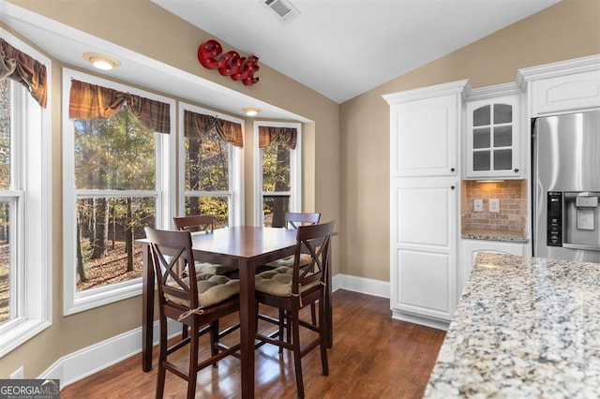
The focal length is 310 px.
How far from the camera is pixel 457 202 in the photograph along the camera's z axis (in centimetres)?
282

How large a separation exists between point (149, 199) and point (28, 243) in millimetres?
951

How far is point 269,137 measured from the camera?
3672 millimetres

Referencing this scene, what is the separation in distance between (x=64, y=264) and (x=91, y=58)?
1.40 metres

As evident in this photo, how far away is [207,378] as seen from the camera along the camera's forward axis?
7.09ft

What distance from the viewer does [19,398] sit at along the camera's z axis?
173 centimetres

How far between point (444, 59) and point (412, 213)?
1.74 meters

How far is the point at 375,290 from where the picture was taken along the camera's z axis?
387cm

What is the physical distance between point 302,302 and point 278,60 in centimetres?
218

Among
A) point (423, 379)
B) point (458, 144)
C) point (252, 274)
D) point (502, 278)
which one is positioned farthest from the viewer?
point (458, 144)

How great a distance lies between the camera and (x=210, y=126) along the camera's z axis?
3.20 meters

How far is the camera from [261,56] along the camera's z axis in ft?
9.29

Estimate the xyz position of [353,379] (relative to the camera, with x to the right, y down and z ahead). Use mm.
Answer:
(368, 1231, 2139)

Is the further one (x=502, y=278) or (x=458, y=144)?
(x=458, y=144)

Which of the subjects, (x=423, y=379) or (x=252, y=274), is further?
(x=423, y=379)

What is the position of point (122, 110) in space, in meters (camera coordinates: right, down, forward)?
(-1.47, -0.73, 2.60)

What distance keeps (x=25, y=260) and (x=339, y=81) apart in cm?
320

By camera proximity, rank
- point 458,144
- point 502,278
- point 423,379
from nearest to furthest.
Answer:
point 502,278 → point 423,379 → point 458,144

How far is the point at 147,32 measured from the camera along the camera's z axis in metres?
1.98

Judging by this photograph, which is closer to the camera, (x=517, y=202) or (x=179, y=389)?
(x=179, y=389)

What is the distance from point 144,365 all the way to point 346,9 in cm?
304

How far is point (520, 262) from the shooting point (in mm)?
1312

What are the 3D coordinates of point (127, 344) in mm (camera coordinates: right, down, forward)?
(-1358, 1137, 2461)
